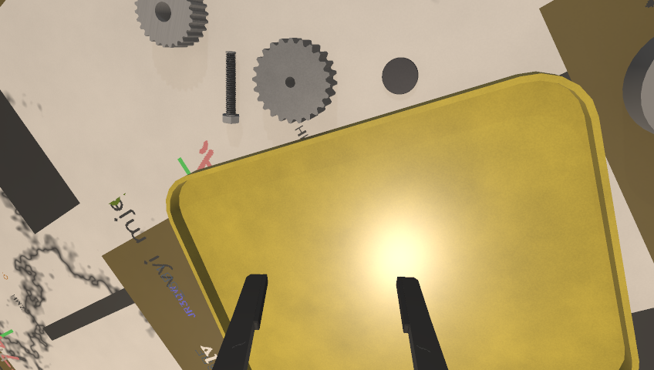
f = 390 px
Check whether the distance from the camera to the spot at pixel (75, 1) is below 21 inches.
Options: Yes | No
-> Yes
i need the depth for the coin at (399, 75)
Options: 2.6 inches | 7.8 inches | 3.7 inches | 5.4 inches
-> 7.8 inches
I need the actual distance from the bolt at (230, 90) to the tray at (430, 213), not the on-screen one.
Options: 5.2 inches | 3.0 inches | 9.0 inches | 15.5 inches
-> 5.2 inches
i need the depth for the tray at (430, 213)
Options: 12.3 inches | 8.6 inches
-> 8.6 inches
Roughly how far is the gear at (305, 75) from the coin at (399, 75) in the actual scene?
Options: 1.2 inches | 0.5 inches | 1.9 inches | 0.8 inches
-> 1.9 inches
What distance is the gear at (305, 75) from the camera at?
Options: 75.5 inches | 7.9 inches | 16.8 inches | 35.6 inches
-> 7.9 inches
